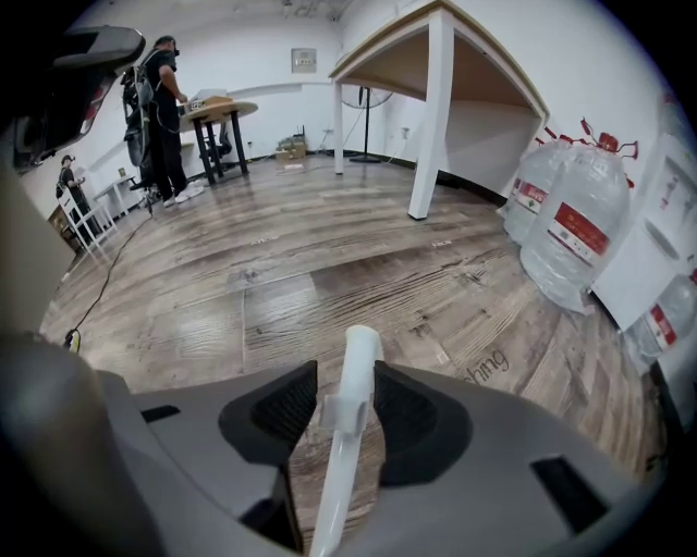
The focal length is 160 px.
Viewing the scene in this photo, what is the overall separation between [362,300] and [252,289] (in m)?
0.221

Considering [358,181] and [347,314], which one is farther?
[358,181]

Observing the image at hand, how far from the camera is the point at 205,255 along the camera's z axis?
0.398 m

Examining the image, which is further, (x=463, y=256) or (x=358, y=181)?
(x=358, y=181)

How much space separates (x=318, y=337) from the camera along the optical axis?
0.244 meters

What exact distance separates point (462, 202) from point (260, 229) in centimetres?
103.5

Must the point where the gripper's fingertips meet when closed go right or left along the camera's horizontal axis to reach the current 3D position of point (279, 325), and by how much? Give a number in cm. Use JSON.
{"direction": "left", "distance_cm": 10.5}

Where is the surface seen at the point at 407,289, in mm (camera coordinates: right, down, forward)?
(119, 13, 314)

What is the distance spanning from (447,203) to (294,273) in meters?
0.838

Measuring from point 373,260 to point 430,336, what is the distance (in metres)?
0.206

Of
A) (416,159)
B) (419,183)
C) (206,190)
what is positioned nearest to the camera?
(419,183)

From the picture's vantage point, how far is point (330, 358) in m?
0.222

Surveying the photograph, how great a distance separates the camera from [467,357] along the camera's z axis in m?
0.215

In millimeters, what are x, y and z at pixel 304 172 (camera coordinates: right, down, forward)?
(-359, -926, 1203)

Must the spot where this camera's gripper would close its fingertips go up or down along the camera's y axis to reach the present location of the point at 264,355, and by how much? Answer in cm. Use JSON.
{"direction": "down", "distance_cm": 5.4}

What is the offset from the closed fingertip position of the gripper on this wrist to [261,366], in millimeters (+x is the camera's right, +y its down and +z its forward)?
(-116, 66, 102)

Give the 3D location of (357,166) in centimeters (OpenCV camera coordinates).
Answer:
(10.1, -114.7, 142.8)

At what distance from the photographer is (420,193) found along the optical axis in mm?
478

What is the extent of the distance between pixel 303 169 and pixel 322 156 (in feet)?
4.890

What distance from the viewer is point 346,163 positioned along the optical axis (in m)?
1.612

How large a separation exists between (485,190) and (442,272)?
118.8 centimetres

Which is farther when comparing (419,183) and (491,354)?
(419,183)

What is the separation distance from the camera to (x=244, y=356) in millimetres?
216

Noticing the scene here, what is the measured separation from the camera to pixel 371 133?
6.064 ft

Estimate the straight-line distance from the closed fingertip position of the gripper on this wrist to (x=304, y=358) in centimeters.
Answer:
13.7

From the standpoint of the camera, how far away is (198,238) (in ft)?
1.550

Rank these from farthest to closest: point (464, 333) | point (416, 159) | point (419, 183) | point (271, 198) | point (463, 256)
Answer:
point (416, 159)
point (271, 198)
point (419, 183)
point (463, 256)
point (464, 333)
